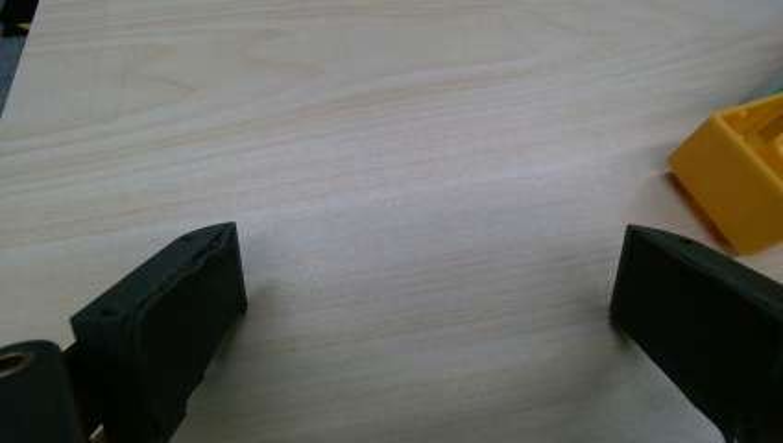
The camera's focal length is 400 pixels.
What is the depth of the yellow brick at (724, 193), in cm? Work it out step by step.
True span ≈ 3.2 cm
Endpoints: (724, 111), (724, 240)
Apparent span = 240 − 111 = 129 px
Distance = focal length × true span ÷ apparent span = 400 × 3.2 ÷ 129 = 9.9 cm
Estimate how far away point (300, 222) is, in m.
0.109
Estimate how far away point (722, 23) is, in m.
0.143
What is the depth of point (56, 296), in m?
0.101
